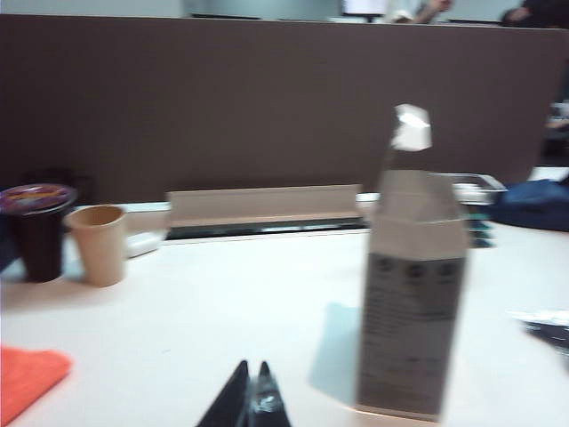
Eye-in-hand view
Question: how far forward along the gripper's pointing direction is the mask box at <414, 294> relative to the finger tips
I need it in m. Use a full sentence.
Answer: The forward offset of the mask box at <414, 294> from the gripper's fingertips along the approach axis is 0.177 m.

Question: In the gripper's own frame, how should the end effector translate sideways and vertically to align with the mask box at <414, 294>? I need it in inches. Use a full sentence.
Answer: Aligning the claw with the mask box at <414, 294> in the tool frame takes 4.0 in right and 4.8 in down.

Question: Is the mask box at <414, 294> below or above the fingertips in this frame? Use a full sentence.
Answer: The mask box at <414, 294> appears above the fingertips in the frame.

